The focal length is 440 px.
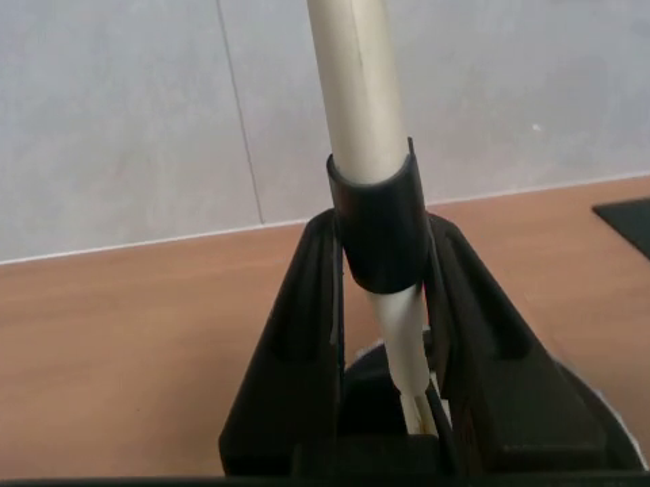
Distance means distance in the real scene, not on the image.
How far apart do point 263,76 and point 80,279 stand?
14.28 inches

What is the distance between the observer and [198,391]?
17.53 inches

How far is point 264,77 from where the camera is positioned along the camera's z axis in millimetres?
564

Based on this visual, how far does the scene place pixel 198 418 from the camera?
1.379ft

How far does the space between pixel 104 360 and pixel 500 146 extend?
2.009ft

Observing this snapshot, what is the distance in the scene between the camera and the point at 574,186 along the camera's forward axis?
733 mm

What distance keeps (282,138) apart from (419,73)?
20.6cm

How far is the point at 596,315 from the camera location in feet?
1.628

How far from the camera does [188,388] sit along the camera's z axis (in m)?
0.449

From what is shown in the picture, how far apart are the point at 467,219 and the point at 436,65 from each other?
0.759 feet

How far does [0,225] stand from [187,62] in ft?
1.241

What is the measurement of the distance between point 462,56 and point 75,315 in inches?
23.41

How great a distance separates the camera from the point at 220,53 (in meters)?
0.541

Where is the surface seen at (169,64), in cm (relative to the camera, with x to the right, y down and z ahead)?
(-18.8, -21.9, 54.3)

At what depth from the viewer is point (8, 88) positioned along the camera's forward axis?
540 millimetres

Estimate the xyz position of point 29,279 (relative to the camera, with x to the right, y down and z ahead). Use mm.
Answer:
(-399, 48, 606)

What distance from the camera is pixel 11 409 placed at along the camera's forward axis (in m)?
0.443

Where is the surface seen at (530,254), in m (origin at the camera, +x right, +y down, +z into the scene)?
(0.286, 0.016, 0.593)
